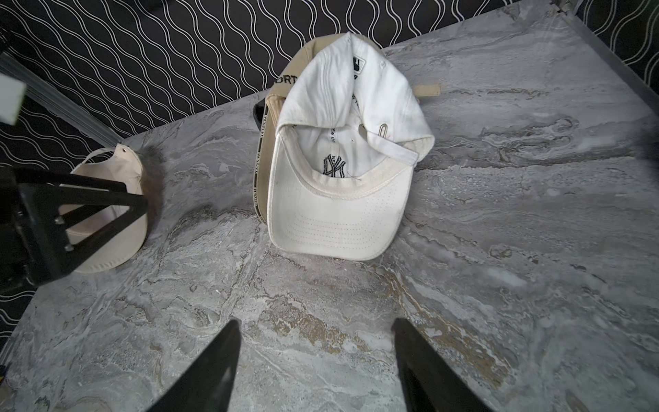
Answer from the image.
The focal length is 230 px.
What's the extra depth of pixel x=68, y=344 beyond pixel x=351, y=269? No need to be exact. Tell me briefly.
0.11m more distance.

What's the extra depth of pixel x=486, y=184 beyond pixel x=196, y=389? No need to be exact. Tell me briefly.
0.24m more distance.

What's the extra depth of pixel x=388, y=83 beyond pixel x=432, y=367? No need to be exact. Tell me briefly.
0.24m more distance.

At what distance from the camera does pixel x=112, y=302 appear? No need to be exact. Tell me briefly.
Roughly 0.44m from the viewpoint.

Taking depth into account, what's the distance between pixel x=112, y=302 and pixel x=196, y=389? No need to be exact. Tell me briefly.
About 0.54m.

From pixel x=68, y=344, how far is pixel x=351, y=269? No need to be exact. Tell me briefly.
Just about 0.54m.

